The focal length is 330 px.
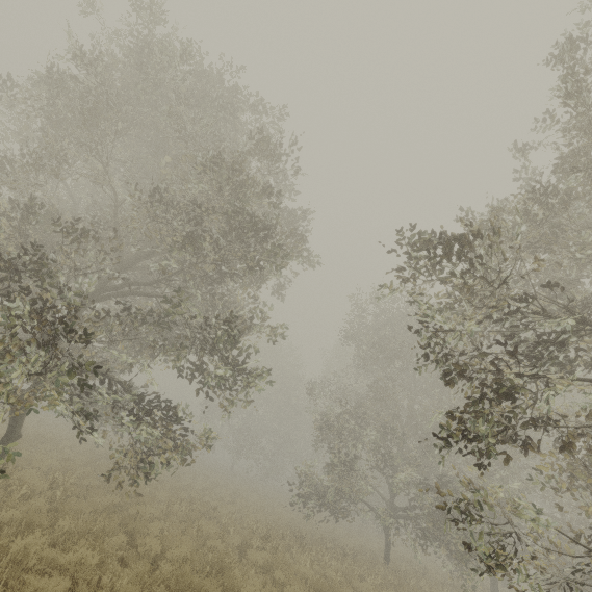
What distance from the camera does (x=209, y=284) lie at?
11.1 metres

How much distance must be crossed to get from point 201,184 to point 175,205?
1.10 meters

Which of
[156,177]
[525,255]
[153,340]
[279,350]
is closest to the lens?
[525,255]

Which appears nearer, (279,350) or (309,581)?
(309,581)

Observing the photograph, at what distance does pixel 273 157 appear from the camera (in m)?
10.2

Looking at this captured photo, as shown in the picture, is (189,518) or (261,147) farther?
(189,518)

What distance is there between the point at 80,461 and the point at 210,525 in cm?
774

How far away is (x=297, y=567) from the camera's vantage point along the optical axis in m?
10.5

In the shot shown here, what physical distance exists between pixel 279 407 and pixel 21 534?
34896 millimetres

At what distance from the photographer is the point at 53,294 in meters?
7.30

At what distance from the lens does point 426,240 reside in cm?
578

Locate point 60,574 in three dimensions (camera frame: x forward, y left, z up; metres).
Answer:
(6.12, 4.25, -5.00)

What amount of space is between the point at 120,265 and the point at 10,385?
678 cm

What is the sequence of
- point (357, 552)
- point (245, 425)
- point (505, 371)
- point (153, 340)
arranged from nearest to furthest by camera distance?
point (505, 371) → point (153, 340) → point (357, 552) → point (245, 425)

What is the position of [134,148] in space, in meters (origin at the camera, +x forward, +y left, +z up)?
(13.92, 6.94, 6.37)

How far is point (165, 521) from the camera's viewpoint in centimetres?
1118

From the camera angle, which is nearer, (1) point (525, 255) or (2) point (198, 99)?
(1) point (525, 255)

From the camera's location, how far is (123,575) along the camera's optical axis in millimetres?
6673

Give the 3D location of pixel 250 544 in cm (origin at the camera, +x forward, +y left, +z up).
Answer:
(1165, 158, -843)

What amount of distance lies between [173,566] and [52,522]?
3.09 meters

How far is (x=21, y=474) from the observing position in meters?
9.35

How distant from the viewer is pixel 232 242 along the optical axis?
892cm

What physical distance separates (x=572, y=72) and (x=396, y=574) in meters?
17.1
